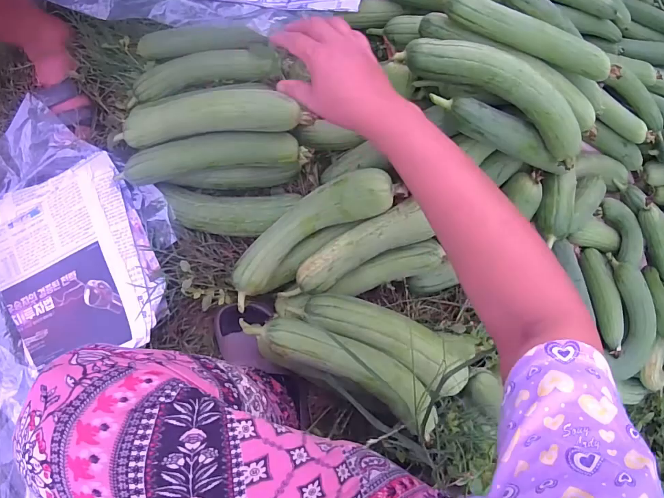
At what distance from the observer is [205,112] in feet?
1.627

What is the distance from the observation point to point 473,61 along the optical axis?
441 millimetres

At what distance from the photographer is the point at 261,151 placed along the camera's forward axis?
536 mm

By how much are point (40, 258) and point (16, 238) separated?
54 mm

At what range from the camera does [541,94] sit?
17.12 inches

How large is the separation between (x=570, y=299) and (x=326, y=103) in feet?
0.851

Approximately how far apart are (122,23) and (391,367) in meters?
0.661

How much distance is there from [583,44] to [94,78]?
68.8cm

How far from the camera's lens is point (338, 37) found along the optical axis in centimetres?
36.4

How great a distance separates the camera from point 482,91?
0.493m

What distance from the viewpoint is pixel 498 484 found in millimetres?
210

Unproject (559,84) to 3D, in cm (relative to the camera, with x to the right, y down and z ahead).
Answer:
(30.4, -22.4, 46.6)

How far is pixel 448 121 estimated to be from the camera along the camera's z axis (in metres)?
0.501

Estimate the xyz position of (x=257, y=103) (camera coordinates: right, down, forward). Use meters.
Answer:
(-0.086, -0.182, 0.494)

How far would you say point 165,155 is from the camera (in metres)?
0.528

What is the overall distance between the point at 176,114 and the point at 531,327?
469 millimetres

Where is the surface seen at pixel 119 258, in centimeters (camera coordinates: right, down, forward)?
(-30.2, 0.7, 54.9)

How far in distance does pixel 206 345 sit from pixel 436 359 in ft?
1.128
